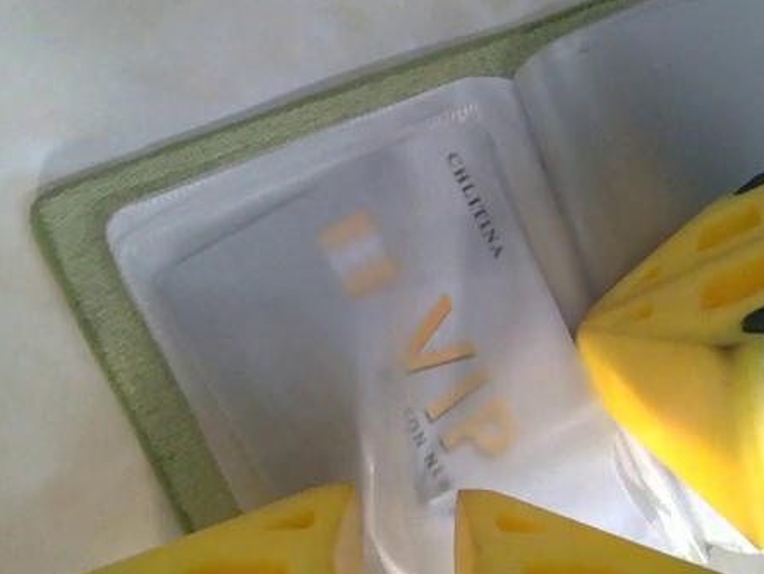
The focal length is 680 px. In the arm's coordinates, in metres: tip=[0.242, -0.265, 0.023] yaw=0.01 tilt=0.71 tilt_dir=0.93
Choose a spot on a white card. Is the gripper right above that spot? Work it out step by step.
White card: at (430, 358)
Going straight down, the gripper lands at: (385, 512)
Error right in the image ≈ 0.007 m
Error up in the image ≈ 0.023 m
Image right, in the arm's axes = (cos(yaw), sin(yaw)) = (cos(0.01), sin(0.01)) = (1.000, 0.010)
Image up, in the arm's axes = (-sin(yaw), cos(yaw)) = (-0.010, 1.000)
Move = error right × image right + error up × image up = 0.007 × (1.000, 0.010) + 0.023 × (-0.010, 1.000) = (0.007, 0.023) m
Goal = tip + move = (0.242, -0.265) + (0.007, 0.023) = (0.249, -0.242) m
Distance to move = √(0.007² + 0.023²) = 0.024 m
Lined up (within 0.02 m)? 0.024 ≥ 0.02, so no
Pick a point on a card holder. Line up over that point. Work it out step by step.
Card holder: at (100, 339)
Going straight down, the gripper lands at: (385, 512)
Error right in the image ≈ -0.040 m
Error up in the image ≈ 0.025 m
Image right, in the arm's axes = (cos(yaw), sin(yaw)) = (cos(0.01), sin(0.01)) = (1.000, 0.010)
Image up, in the arm's axes = (-sin(yaw), cos(yaw)) = (-0.010, 1.000)
Move = error right × image right + error up × image up = -0.040 × (1.000, 0.010) + 0.025 × (-0.010, 1.000) = (-0.040, 0.025) m
Goal = tip + move = (0.242, -0.265) + (-0.040, 0.025) = (0.202, -0.240) m
Distance to move = √((-0.040)² + 0.025²) = 0.047 m
Lined up before the move (within 0.02 m)? 0.047 ≥ 0.02, so no
